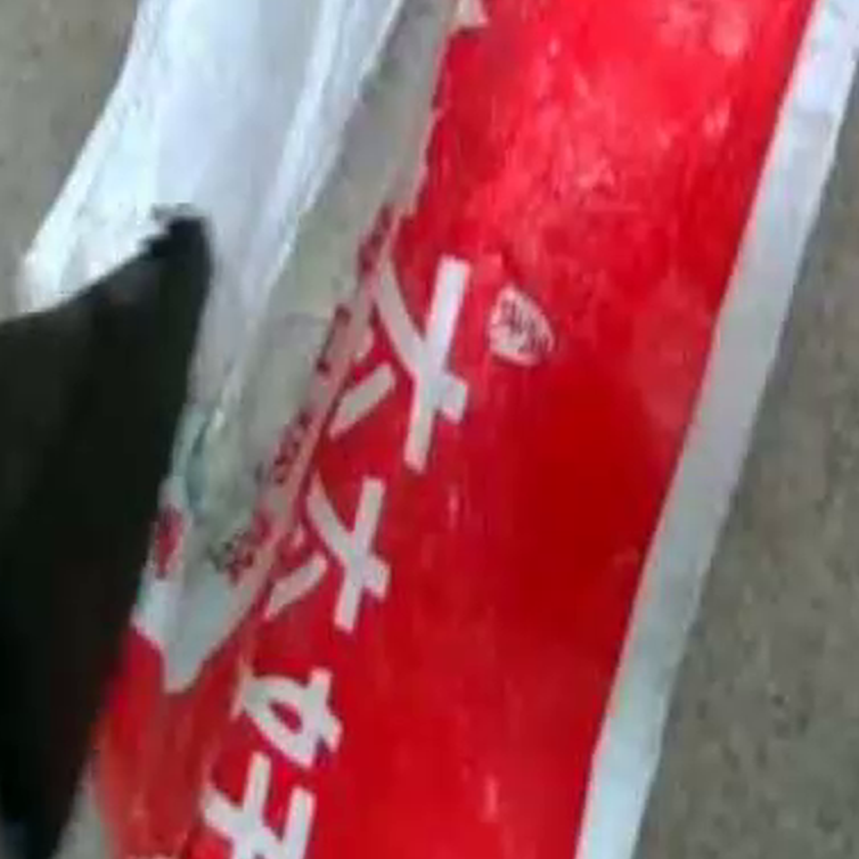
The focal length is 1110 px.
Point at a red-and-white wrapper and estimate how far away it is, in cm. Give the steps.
Position in the image: (557, 247)
Edges: (88, 135), (781, 331)
Apparent size = sqrt((781 - 88)**2 + (331 - 135)**2) = 720 px
Actual size ~ 9.8 cm
Distance = focal length * actual size / apparent size = 1110 * 9.8 / 720 = 15.1 cm
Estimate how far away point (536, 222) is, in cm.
14.8
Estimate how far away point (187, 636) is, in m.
0.136
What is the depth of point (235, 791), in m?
0.135
